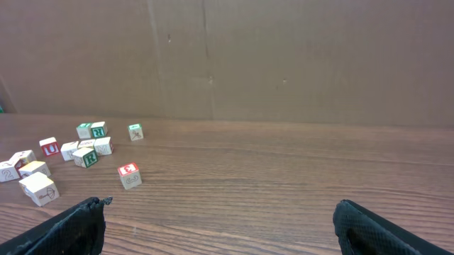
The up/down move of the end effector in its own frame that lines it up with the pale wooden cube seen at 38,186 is 17.1 cm down.
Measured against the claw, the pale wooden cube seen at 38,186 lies left.
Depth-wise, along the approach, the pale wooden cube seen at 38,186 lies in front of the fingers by 22.2 cm.
